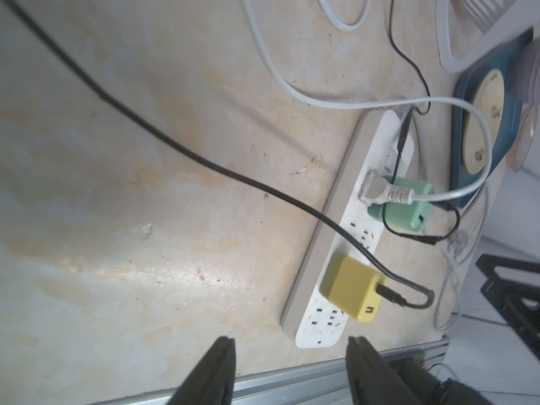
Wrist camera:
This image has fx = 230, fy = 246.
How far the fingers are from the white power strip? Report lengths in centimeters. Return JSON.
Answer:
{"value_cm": 12.5}
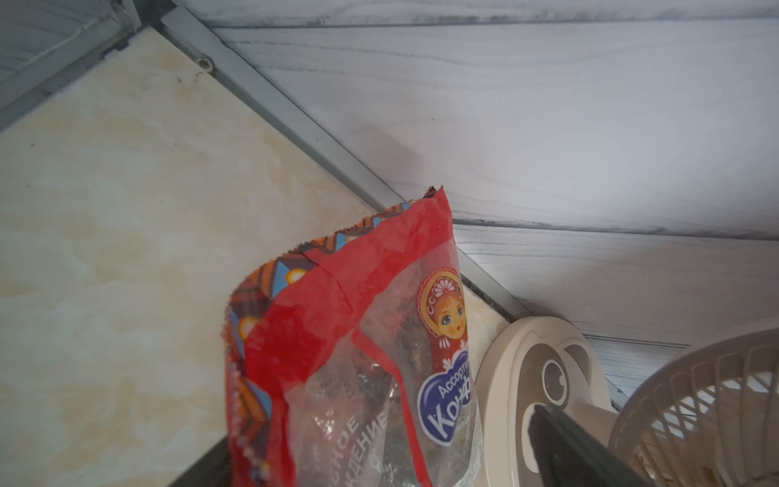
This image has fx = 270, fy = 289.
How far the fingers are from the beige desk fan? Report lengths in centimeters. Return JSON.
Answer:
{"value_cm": 18.2}
